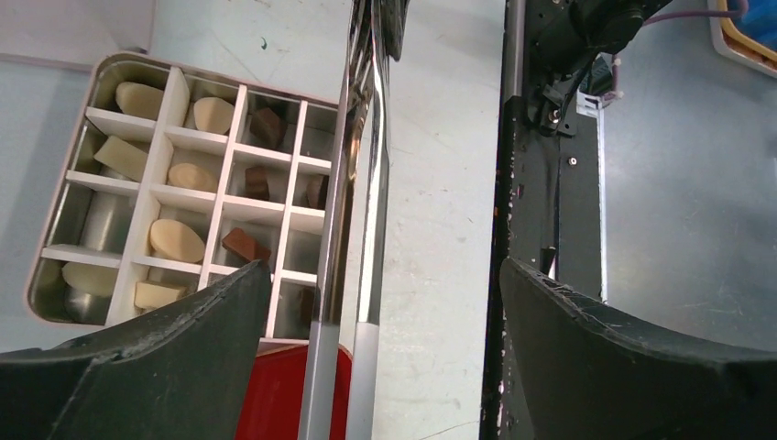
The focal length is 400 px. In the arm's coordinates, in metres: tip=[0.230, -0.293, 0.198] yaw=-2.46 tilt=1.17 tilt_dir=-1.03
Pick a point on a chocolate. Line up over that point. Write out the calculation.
Chocolate: at (238, 242)
Spot straight below the gripper: (315, 300)
Gap right in the picture ≈ -0.062 m
Gap up in the picture ≈ 0.039 m
Picture right, in the arm's axes = (cos(yaw), sin(yaw)) = (cos(-2.46), sin(-2.46)) = (-0.777, -0.630)
Picture up, in the arm's axes = (-sin(yaw), cos(yaw)) = (0.630, -0.777)
Move = gap right × picture right + gap up × picture up = -0.062 × (-0.777, -0.630) + 0.039 × (0.630, -0.777) = (0.073, 0.009) m
New position = tip + move = (0.230, -0.293) + (0.073, 0.009) = (0.303, -0.284) m
Distance to move = √(0.073² + 0.009²) = 0.074 m
Lined up already (within 0.02 m)? 0.074 ≥ 0.02, so no
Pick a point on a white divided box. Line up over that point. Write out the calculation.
White divided box: at (106, 210)
Spot straight below the gripper: (315, 300)
Gap right in the picture ≈ -0.157 m
Gap up in the picture ≈ 0.060 m
Picture right, in the arm's axes = (cos(yaw), sin(yaw)) = (cos(-2.46), sin(-2.46)) = (-0.777, -0.630)
Picture up, in the arm's axes = (-sin(yaw), cos(yaw)) = (0.630, -0.777)
Move = gap right × picture right + gap up × picture up = -0.157 × (-0.777, -0.630) + 0.060 × (0.630, -0.777) = (0.160, 0.052) m
New position = tip + move = (0.230, -0.293) + (0.160, 0.052) = (0.390, -0.241) m
Distance to move = √(0.160² + 0.052²) = 0.168 m
Lined up already (within 0.02 m)? 0.168 ≥ 0.02, so no
